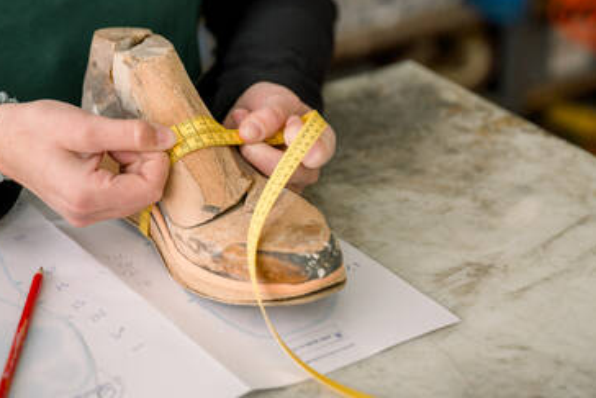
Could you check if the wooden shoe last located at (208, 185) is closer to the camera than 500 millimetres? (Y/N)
N

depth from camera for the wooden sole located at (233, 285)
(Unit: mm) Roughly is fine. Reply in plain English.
Around 994 millimetres.

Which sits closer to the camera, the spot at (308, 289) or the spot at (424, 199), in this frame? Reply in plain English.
the spot at (308, 289)

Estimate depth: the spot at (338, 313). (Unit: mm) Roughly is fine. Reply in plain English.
Depth: 1008 millimetres.

